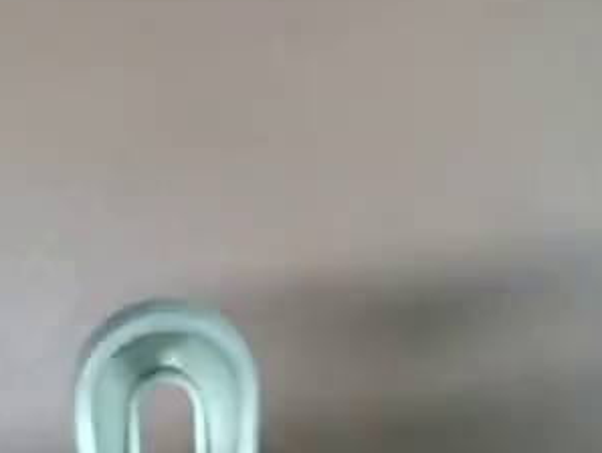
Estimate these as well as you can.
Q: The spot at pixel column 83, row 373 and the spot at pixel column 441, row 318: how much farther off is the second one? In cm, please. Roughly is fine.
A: 18 centimetres.
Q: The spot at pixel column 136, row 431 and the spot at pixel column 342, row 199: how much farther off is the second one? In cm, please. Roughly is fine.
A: 17 centimetres.
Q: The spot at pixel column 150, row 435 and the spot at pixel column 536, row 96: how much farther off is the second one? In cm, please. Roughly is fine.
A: 7 centimetres.
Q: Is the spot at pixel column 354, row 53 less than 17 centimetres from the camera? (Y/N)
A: N.
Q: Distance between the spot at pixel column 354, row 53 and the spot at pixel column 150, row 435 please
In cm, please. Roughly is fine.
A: 17 centimetres.
